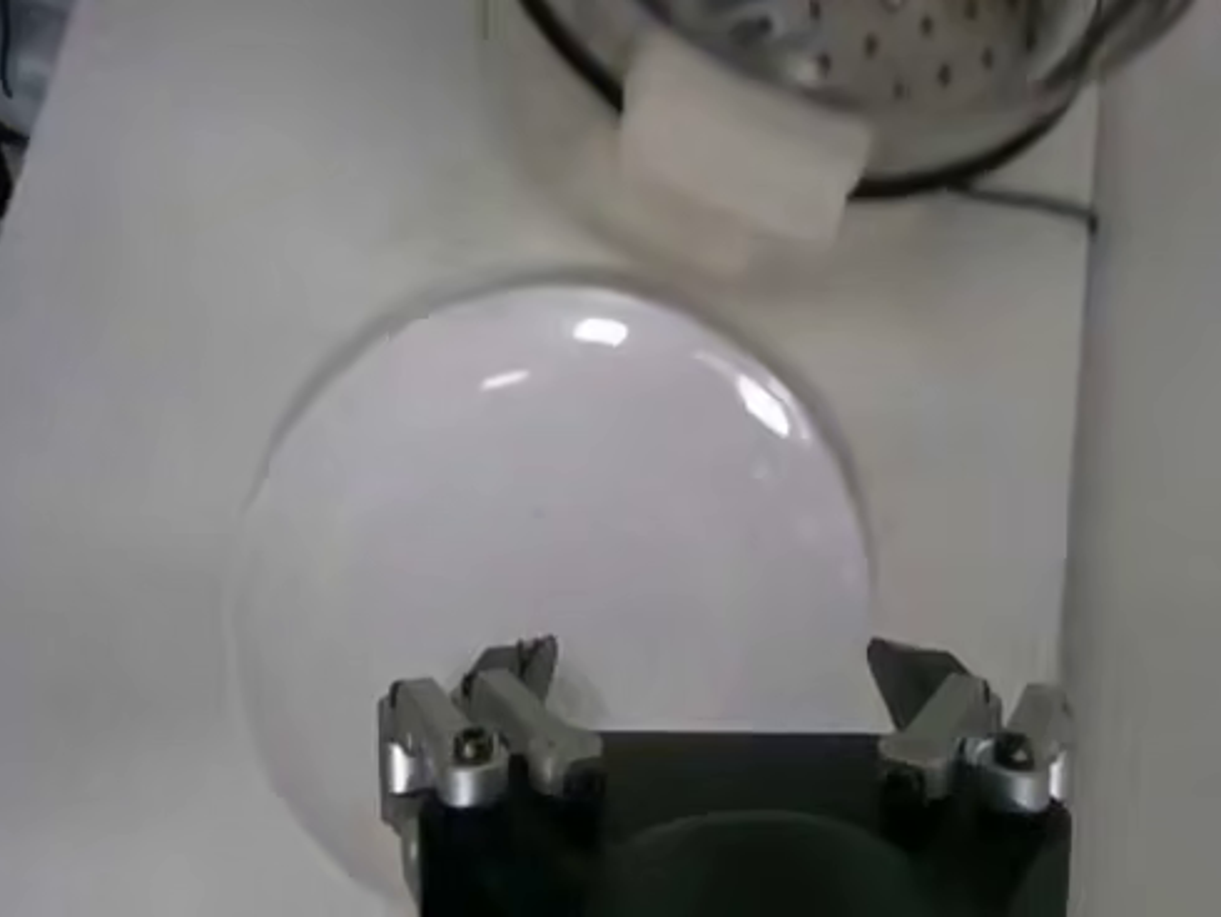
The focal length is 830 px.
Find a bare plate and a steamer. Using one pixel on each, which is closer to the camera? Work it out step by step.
Bare plate: at (541, 549), depth ≈ 43.0 cm
Steamer: at (943, 63), depth ≈ 35.2 cm
Compare the depths: 35.2 < 43.0
Closer: steamer
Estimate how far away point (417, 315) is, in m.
0.434
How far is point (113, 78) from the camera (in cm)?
41.6
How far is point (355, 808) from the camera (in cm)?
39.1
